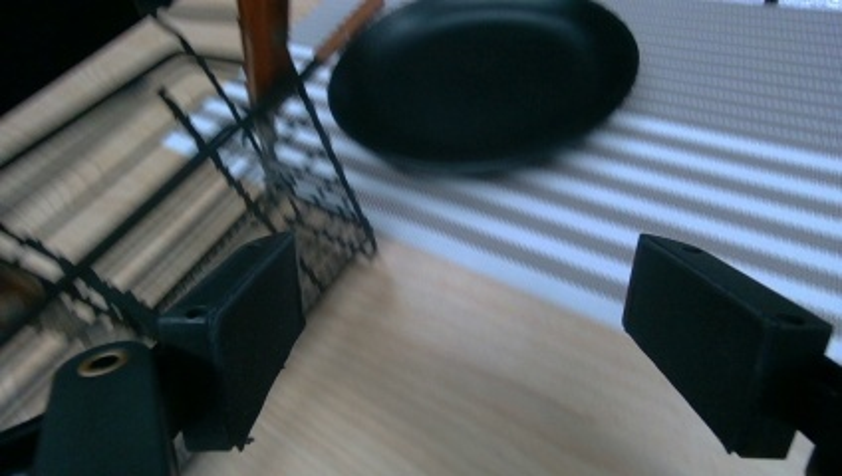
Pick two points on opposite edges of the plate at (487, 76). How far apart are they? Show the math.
Actual span ≈ 20.4 cm
Edge pixels: (328, 86), (632, 86)
Span in pixels = 632 - 328 = 304 px
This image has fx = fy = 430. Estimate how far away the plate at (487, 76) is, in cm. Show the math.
Distance from the camera = focal length * actual span / span in pixels = 430 * 20.4 / 304 = 28.9 cm
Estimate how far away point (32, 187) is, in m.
0.355
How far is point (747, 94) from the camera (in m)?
0.276
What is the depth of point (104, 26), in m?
0.971
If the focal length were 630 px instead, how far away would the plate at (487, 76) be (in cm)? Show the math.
Distance from the camera = focal length * actual span / span in pixels = 630 * 20.4 / 304 = 42.3 cm
